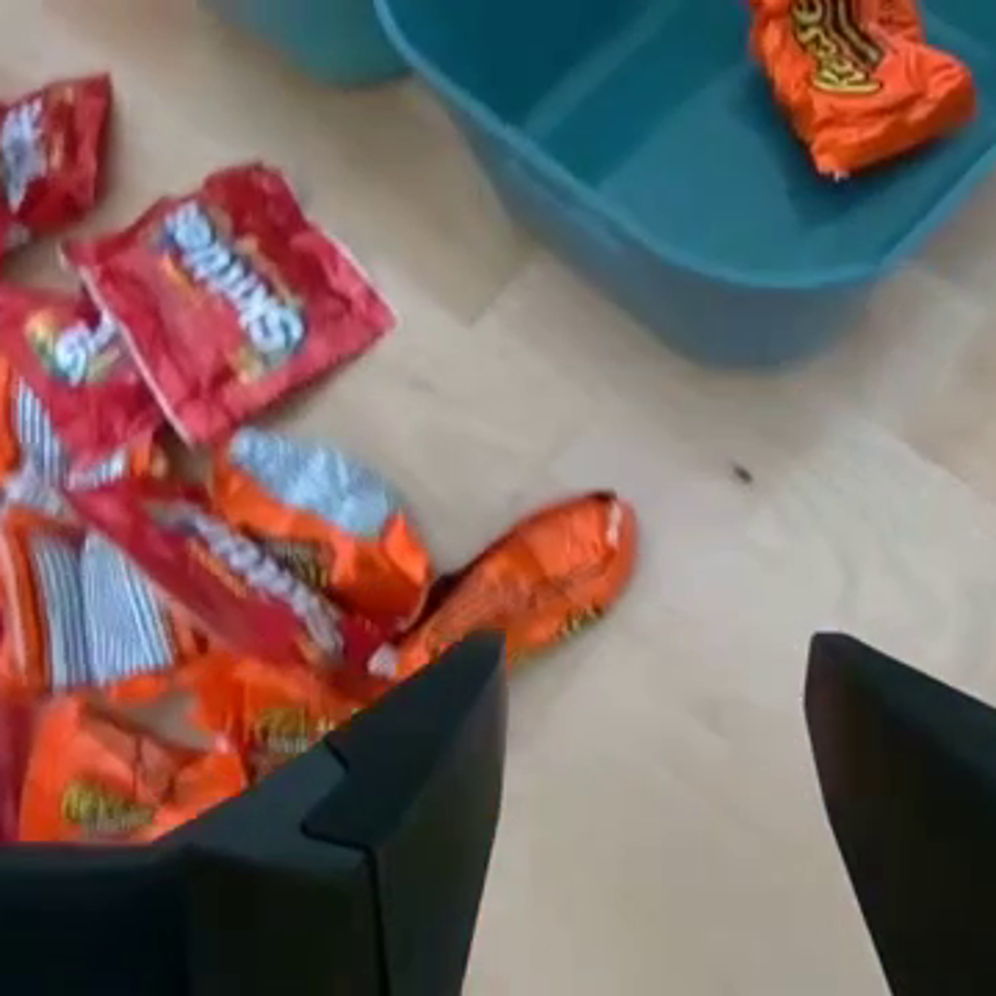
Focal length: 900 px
**Question:** Q: lateral offset of the red candy packet at 244,305 from the end effector's fingertips.
[1] left by 11 cm
[2] right by 11 cm
**Answer:** [1] left by 11 cm

**Question:** Q: lateral offset of the orange wrapper at 538,585 from the end effector's fingertips.
[1] right by 2 cm
[2] left by 2 cm
**Answer:** [2] left by 2 cm

**Question:** Up or down, in the image from the gripper's camera, to point the fingers at the red candy packet at 244,305?
[1] up
[2] down
**Answer:** [1] up

**Question:** What is the current distance between the fingertips and the blue-teal bin at 607,92?
[1] 76 cm
[2] 23 cm
[3] 41 cm
[4] 12 cm
**Answer:** [2] 23 cm

**Question:** Along the approach vector, what's the offset from the TCP to the orange wrapper at 538,585?
[1] 11 cm
[2] 5 cm
**Answer:** [1] 11 cm

**Question:** How far does the hand need to go straight ahead to be even with the red candy packet at 244,305?
[1] 17 cm
[2] 5 cm
[3] 3 cm
[4] 9 cm
**Answer:** [1] 17 cm

